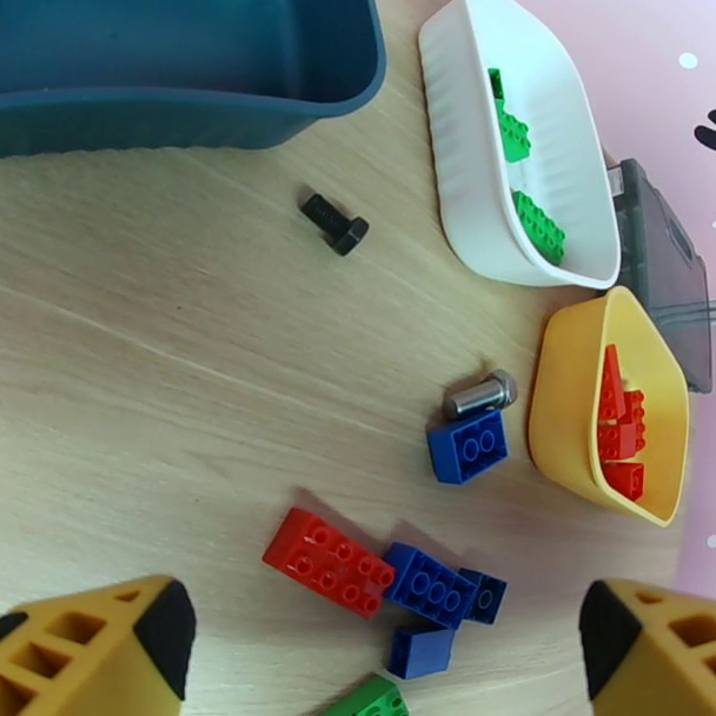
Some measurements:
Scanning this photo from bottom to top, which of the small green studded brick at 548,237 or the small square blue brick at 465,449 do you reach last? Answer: the small green studded brick
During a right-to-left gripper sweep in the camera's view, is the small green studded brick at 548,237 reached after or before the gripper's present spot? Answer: before
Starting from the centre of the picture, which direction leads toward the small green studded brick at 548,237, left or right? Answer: right
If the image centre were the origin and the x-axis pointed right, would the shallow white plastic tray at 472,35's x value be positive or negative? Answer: positive
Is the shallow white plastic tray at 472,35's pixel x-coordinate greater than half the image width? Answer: yes
